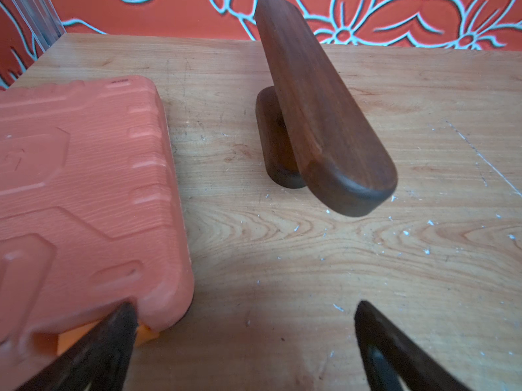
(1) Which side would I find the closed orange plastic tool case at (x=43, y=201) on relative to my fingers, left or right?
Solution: Left, I think.
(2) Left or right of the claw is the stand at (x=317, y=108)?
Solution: Looks like right.
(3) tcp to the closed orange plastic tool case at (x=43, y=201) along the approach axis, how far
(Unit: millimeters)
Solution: Around 40 mm to go.
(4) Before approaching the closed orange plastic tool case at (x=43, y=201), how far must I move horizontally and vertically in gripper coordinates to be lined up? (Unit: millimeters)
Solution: Move the gripper 107 mm left and 28 mm up.
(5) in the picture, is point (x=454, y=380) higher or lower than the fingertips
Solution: Point (x=454, y=380) is lower in the picture.
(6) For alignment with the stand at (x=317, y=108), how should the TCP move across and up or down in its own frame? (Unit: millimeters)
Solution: In the end effector's frame, pointing the fingers straight at the stand at (x=317, y=108) calls for a shift of 42 mm right and 69 mm up.
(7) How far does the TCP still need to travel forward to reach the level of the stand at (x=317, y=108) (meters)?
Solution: Estimated 0.067 m.
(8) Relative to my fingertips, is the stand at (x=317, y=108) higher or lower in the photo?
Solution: In the photo, the stand at (x=317, y=108) appears higher than the fingertips.
